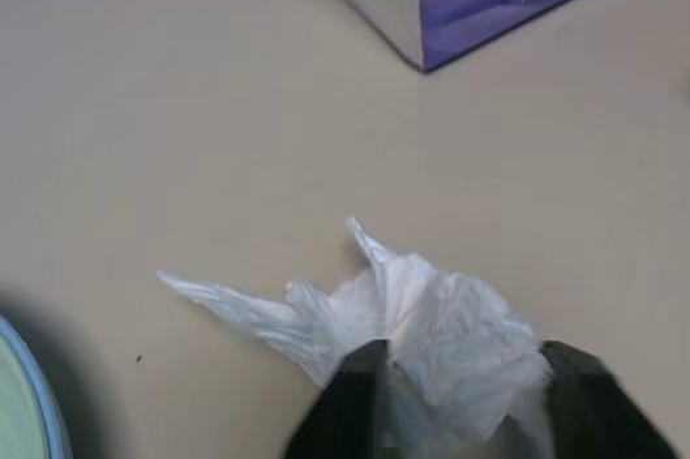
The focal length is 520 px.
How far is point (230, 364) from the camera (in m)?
0.147
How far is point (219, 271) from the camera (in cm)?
16.1
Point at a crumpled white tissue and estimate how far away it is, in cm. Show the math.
Position in the image: (424, 333)
Opposite edges: (311, 380), (409, 254)
Span in pixels = sqrt((409 - 311)^2 + (380 - 254)^2) = 160 px
Physical span ≈ 4.2 cm
Depth = focal length * physical span / span in pixels = 520 * 4.2 / 160 = 13.7 cm
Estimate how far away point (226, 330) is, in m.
0.152
